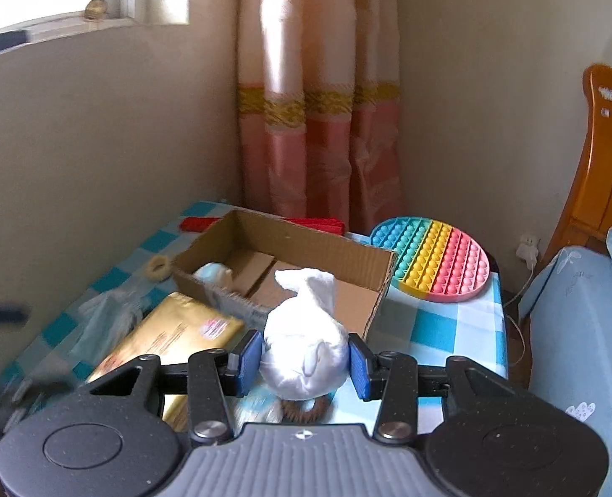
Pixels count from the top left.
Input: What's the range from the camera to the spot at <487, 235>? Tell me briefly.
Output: Depth: 105.9 cm.
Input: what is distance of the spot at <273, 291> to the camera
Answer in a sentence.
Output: I'd estimate 39.1 cm.
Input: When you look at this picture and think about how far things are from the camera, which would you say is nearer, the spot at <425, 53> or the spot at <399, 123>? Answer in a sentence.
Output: The nearer one is the spot at <425, 53>.
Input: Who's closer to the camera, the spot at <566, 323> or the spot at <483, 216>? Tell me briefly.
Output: The spot at <566, 323>, it seems.
